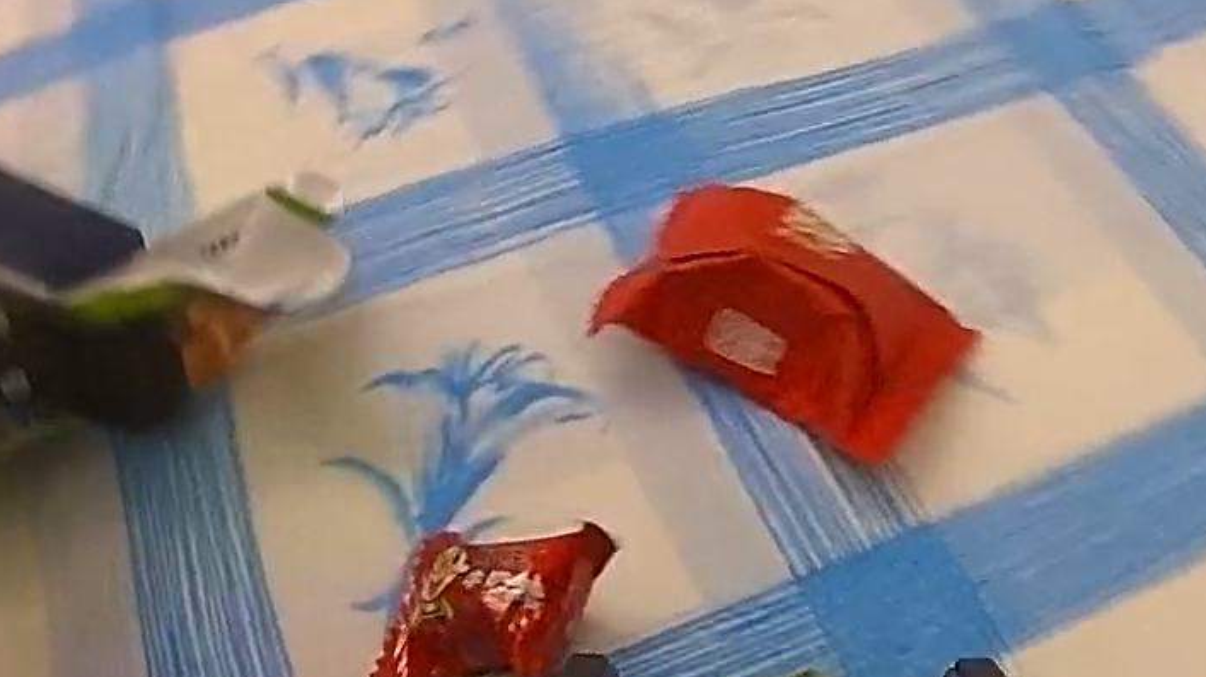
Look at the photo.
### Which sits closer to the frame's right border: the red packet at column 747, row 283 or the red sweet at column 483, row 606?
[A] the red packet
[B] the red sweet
[A] the red packet

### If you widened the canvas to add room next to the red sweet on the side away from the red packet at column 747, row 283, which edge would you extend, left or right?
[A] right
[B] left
[B] left

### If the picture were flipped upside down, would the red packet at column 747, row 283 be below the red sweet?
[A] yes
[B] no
[A] yes

